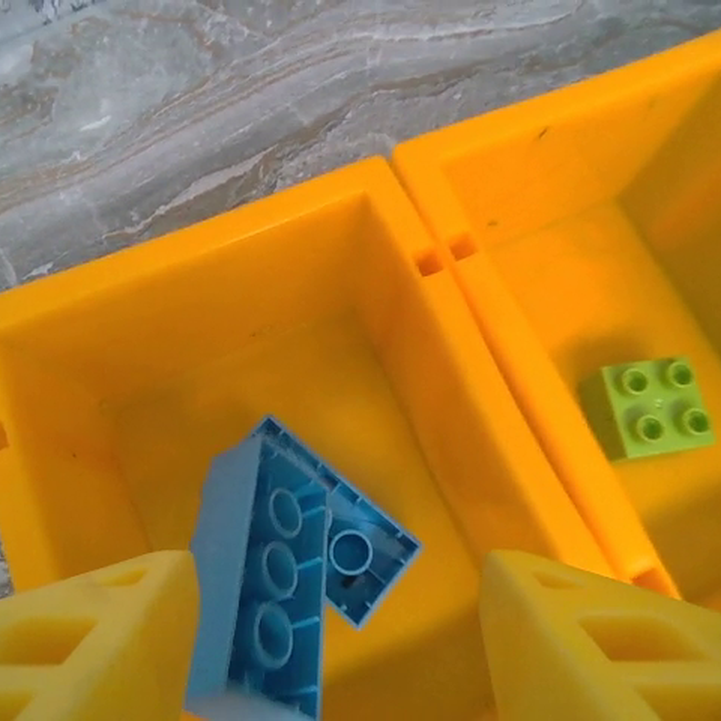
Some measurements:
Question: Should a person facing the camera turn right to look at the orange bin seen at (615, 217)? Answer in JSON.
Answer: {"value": "no"}

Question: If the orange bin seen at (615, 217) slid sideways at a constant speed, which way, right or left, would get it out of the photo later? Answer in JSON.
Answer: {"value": "left"}

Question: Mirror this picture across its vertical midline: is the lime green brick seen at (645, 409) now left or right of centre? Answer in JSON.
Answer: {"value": "left"}

